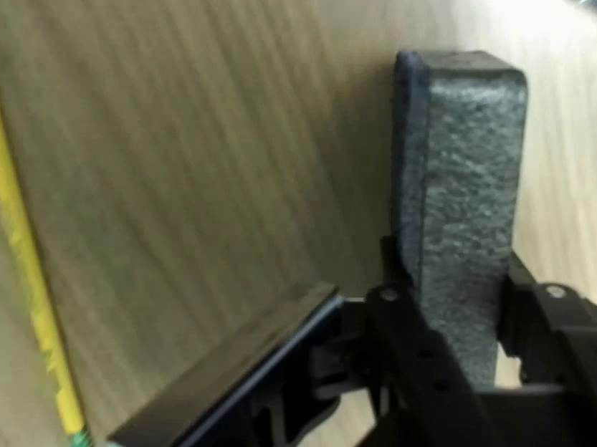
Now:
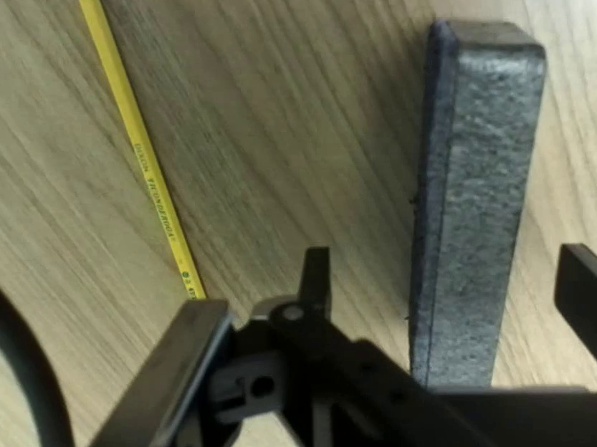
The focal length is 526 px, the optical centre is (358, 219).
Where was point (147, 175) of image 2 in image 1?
[15, 236]
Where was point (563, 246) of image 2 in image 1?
moved
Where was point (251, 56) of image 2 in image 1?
[147, 117]
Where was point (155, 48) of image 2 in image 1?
[39, 99]
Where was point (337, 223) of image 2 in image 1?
[231, 303]
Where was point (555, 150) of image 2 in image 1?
hidden
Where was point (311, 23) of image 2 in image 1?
[214, 91]
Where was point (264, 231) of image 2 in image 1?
[148, 307]
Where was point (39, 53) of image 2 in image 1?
out of view
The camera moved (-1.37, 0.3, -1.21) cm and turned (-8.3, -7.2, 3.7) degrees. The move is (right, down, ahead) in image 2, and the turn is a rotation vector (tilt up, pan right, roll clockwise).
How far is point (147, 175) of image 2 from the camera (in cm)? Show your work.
Match in image 1: (15, 236)
Lens distortion: small
Corrected for the turn = (15, 236) rotated by (8.3, 7.2, -3.7) degrees = (101, 180)
Disparity in x = 101 − 147 = -46 px
Pixels from centre = 101 − 358 = -257 px
Depth = (focal length × move right − pixels from centre × move ahead) ÷ disparity = (526 × (-1.37) − (-257) × (-1.21)) ÷ (-46) = (-720.62 − 310.97) ÷ (-46) = -1031.59 ÷ (-46) = 22.4 cm
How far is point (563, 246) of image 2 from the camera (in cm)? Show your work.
Match in image 1: it moved, so can't triangulate
Depth by eye ≈ 16.2 cm
